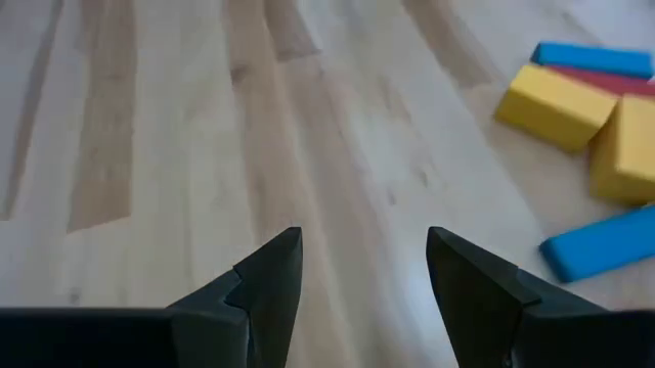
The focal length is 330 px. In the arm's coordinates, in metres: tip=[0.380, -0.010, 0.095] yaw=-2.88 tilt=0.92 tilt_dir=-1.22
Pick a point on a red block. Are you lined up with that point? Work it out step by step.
Red block: pixel (619, 85)
Going straight down, the gripper lands at: (372, 306)
Offset right in the image ≈ 0.186 m
Offset up in the image ≈ 0.145 m
Image right, in the arm's axes = (cos(yaw), sin(yaw)) = (cos(-2.88), sin(-2.88)) = (-0.966, -0.259)
Image up, in the arm's axes = (-sin(yaw), cos(yaw)) = (0.259, -0.966)
Move = offset right · image right + offset up · image up = 0.186 · (-0.966, -0.259) + 0.145 · (0.259, -0.966) = (-0.142, -0.188) m
New position = tip + move = (0.380, -0.010) + (-0.142, -0.188) = (0.238, -0.198) m
Distance to move = √((-0.142)² + (-0.188)²) = 0.236 m
Lined up (within 0.02 m)? 0.236 ≥ 0.02, so no
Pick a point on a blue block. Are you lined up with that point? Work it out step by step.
Blue block: pixel (590, 250)
Going straight down, the gripper lands at: (372, 306)
Offset right in the image ≈ 0.122 m
Offset up in the image ≈ 0.024 m
Image right, in the arm's axes = (cos(yaw), sin(yaw)) = (cos(-2.88), sin(-2.88)) = (-0.966, -0.259)
Image up, in the arm's axes = (-sin(yaw), cos(yaw)) = (0.259, -0.966)
Move = offset right · image right + offset up · image up = 0.122 · (-0.966, -0.259) + 0.024 · (0.259, -0.966) = (-0.112, -0.055) m
New position = tip + move = (0.380, -0.010) + (-0.112, -0.055) = (0.268, -0.065) m
Distance to move = √((-0.112)² + (-0.055)²) = 0.125 m
Lined up (within 0.02 m)? 0.125 ≥ 0.02, so no
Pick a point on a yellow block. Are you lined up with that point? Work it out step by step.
Yellow block: pixel (558, 107)
Going straight down, the gripper lands at: (372, 306)
Offset right in the image ≈ 0.128 m
Offset up in the image ≈ 0.115 m
Image right, in the arm's axes = (cos(yaw), sin(yaw)) = (cos(-2.88), sin(-2.88)) = (-0.966, -0.259)
Image up, in the arm's axes = (-sin(yaw), cos(yaw)) = (0.259, -0.966)
Move = offset right · image right + offset up · image up = 0.128 · (-0.966, -0.259) + 0.115 · (0.259, -0.966) = (-0.094, -0.144) m
New position = tip + move = (0.380, -0.010) + (-0.094, -0.144) = (0.286, -0.154) m
Distance to move = √((-0.094)² + (-0.144)²) = 0.172 m
Lined up (within 0.02 m)? 0.172 ≥ 0.02, so no
